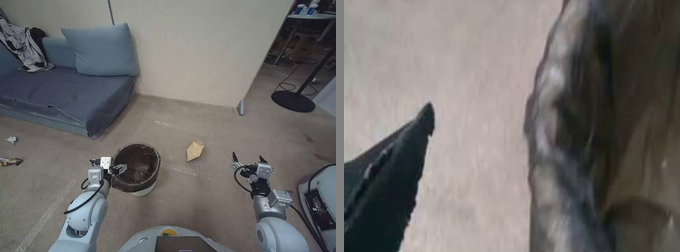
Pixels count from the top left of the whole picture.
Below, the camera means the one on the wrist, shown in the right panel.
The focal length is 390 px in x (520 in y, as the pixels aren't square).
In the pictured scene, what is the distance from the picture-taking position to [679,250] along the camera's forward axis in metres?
0.352

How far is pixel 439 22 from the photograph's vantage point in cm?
54.7

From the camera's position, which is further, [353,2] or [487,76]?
[353,2]

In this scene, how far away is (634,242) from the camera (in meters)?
0.363

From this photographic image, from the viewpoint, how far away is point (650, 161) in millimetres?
371

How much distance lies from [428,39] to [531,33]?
5.45 inches

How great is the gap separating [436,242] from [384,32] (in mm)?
256

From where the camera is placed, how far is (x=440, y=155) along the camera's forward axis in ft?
1.501

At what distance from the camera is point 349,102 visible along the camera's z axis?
0.517 meters

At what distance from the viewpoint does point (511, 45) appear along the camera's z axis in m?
0.505

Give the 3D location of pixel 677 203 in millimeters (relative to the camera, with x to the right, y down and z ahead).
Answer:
(161, 57, 370)

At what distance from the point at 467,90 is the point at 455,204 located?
0.368 ft

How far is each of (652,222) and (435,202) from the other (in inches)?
8.84

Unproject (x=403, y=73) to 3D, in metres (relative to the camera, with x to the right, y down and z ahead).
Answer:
(-0.137, -0.050, 0.519)

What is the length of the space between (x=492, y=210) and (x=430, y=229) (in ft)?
0.217

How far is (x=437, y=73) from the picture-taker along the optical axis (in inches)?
20.00

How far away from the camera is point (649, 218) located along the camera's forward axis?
0.368 metres

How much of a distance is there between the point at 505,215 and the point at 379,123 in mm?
187

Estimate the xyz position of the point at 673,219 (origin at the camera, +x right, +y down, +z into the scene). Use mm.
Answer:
(154, 68, 364)
